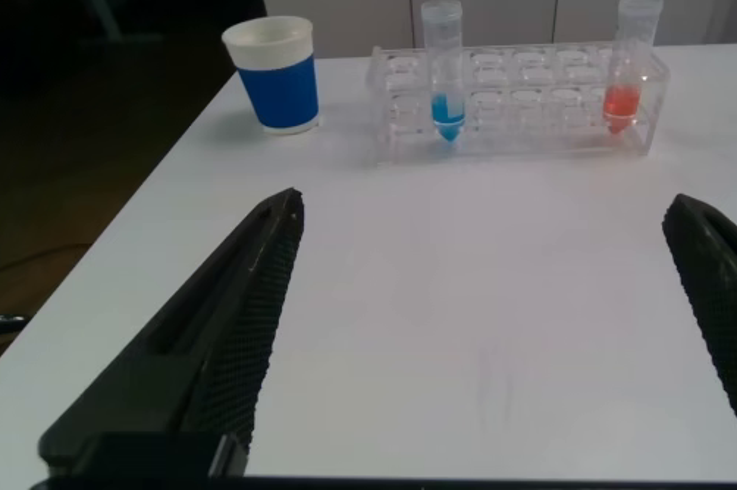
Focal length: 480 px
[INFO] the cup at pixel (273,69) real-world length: 10.7 cm
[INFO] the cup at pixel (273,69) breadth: 6.5 cm
